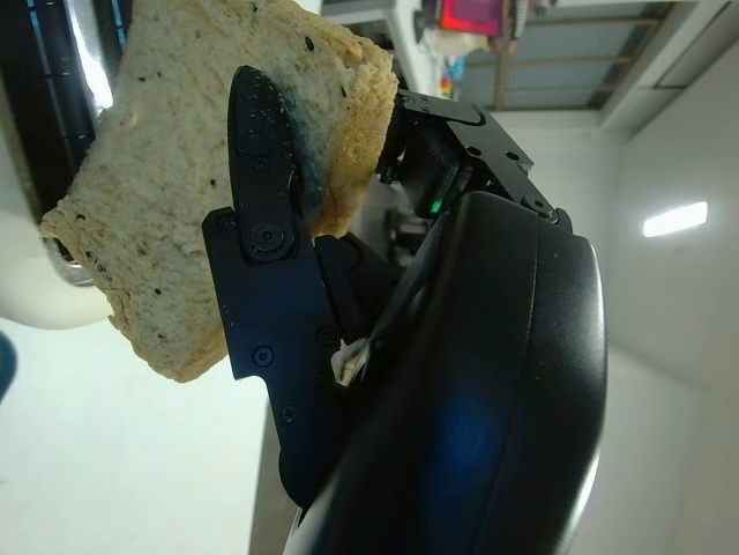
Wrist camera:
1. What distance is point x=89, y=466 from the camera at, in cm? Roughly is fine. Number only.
33
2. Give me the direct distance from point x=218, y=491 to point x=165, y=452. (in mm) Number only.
155
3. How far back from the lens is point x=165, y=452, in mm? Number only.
419
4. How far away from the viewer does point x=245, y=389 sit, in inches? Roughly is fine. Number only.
22
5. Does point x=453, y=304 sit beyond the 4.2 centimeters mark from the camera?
Yes.
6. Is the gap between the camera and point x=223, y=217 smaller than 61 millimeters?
No.
